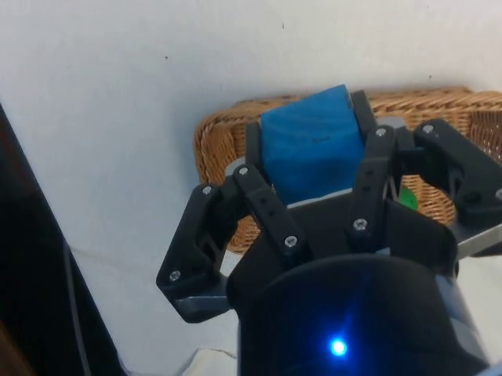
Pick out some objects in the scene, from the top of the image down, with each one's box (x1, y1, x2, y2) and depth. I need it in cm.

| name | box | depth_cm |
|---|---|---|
| brown wicker basket | [195, 88, 502, 254] | 46.4 |
| white cloth | [458, 257, 502, 363] | 63.0 |

